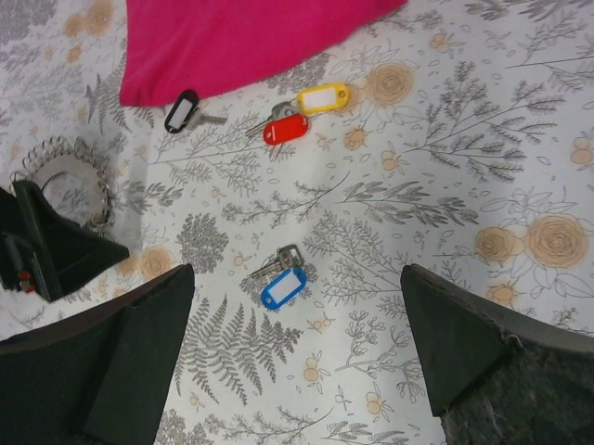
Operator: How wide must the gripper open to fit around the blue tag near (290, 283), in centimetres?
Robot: 2.2 centimetres
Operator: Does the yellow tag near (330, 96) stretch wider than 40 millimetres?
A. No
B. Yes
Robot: A. No
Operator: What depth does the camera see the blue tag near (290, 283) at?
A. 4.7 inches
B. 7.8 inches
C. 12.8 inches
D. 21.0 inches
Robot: C. 12.8 inches
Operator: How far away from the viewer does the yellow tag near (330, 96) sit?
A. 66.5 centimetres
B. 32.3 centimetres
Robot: B. 32.3 centimetres
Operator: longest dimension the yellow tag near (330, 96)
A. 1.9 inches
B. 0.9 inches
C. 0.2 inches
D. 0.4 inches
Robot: A. 1.9 inches
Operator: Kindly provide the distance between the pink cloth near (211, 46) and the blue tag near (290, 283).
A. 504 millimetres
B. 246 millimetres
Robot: B. 246 millimetres
